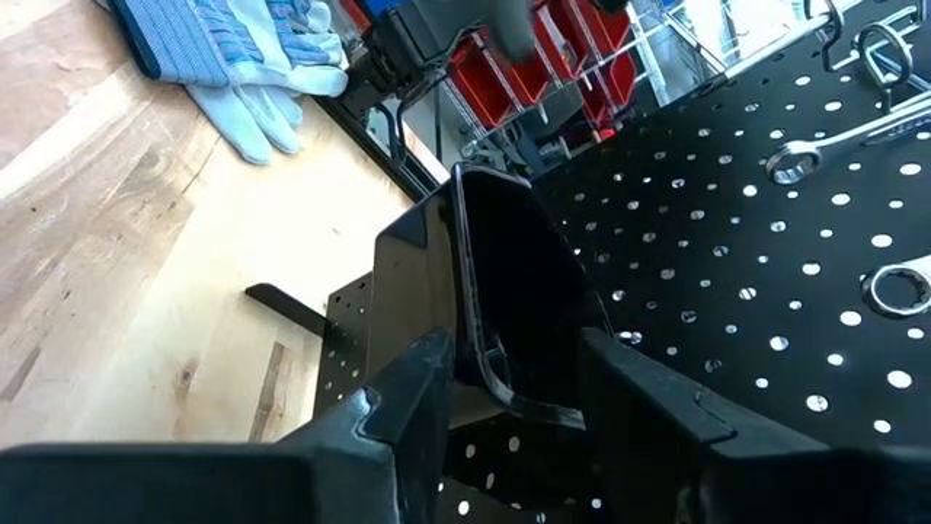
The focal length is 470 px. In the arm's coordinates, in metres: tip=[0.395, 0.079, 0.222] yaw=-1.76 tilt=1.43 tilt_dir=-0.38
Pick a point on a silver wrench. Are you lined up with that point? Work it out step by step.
Silver wrench: at (912, 270)
Where the gripper would land if it went straight down: (474, 364)
Error right in the picture ~ 0.104 m
Error up in the picture ~ 0.057 m
Picture right, in the arm's axes = (cos(yaw), sin(yaw)) = (cos(-1.76), sin(-1.76)) = (-0.188, -0.982)
Picture up, in the arm's axes = (-sin(yaw), cos(yaw)) = (0.982, -0.188)
Move = error right * picture right + error up * picture up = 0.104 * (-0.188, -0.982) + 0.057 * (0.982, -0.188) = (0.036, -0.113) m
Goal = tip + move = (0.395, 0.079) + (0.036, -0.113) = (0.431, -0.034) m
Distance to move = sqrt(0.036**2 + (-0.113)**2) = 0.119 m
Lined up (within 0.02 m)? 0.119 >= 0.02, so no
